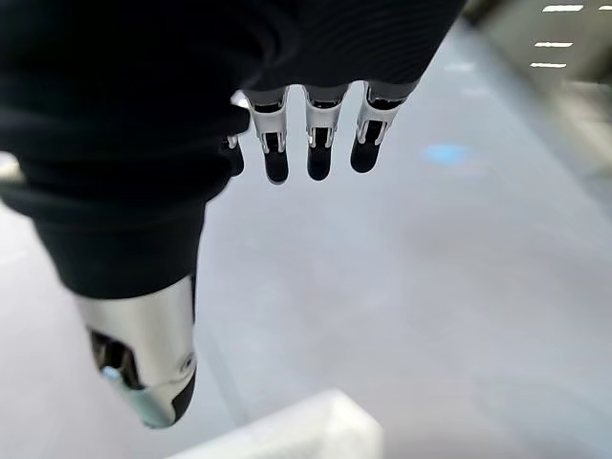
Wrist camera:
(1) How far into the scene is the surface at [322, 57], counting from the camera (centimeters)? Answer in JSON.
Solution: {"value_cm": 7}
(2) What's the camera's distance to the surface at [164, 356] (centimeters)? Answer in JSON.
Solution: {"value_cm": 7}
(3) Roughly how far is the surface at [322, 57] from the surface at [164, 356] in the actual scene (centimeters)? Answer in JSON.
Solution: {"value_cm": 8}
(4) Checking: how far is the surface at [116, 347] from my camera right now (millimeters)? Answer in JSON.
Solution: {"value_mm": 64}
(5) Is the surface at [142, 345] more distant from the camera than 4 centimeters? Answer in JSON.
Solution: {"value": true}
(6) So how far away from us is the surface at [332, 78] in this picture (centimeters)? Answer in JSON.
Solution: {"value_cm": 8}
